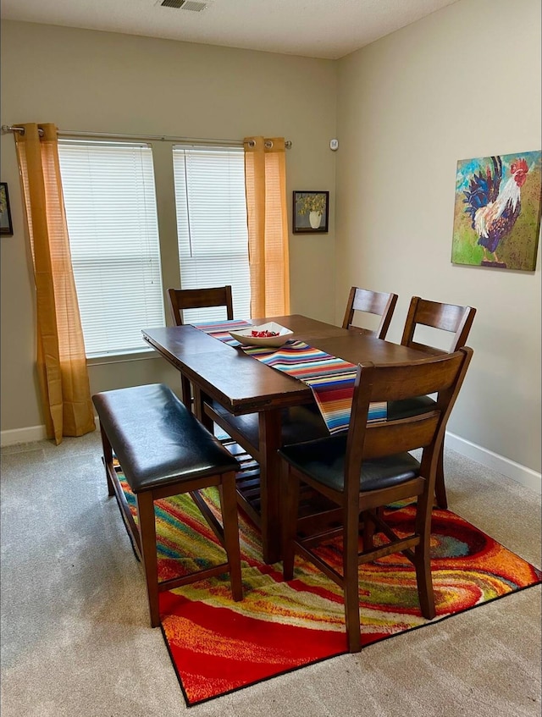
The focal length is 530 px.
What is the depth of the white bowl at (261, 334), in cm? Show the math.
Edges: (229, 332), (293, 335)
Physical size ~ 29.6 cm
Size in pixels = sqrt((293 - 229)**2 + (335 - 332)**2) = 64 px
Depth = focal length * physical size / size in pixels = 530 * 29.6 / 64 = 245.1 cm
